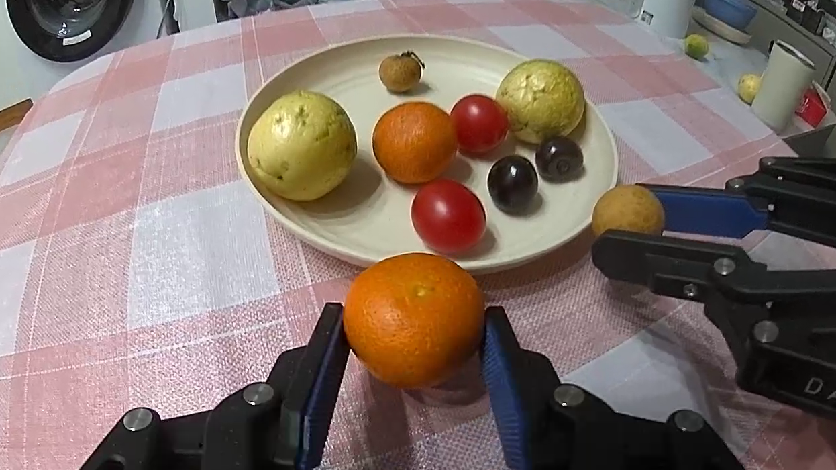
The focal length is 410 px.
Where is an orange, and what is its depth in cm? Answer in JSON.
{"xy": [415, 310], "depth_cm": 10.4}
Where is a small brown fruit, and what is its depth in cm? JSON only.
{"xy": [400, 71], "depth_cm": 24.3}
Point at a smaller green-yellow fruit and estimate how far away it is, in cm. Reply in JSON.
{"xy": [751, 83], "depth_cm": 51.7}
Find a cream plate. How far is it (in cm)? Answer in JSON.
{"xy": [363, 225], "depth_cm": 18.0}
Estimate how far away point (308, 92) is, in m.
0.171
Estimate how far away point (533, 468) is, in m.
0.063
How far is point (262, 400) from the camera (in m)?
0.075
